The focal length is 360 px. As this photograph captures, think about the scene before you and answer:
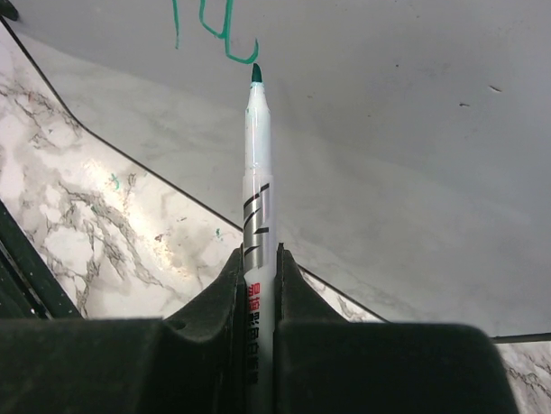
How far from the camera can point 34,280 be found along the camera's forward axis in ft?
1.199

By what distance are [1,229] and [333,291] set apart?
35.5 cm

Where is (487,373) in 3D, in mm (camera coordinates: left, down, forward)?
(-19, 15, 30)

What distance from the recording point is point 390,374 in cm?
3.1

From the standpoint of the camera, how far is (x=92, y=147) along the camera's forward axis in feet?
1.245

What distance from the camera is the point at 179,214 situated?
361 millimetres

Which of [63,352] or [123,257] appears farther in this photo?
[123,257]

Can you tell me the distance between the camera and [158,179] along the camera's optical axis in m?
0.368

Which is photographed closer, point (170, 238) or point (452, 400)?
point (452, 400)

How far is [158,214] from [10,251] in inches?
6.54

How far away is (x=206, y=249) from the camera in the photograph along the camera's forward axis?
0.353 meters

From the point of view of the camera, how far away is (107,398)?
3.0 cm

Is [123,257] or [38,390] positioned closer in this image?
[38,390]

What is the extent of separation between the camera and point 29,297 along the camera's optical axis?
0.363 m

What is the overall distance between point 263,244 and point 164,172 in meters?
0.284

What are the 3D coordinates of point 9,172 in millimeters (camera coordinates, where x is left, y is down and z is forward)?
(288, -37, 383)
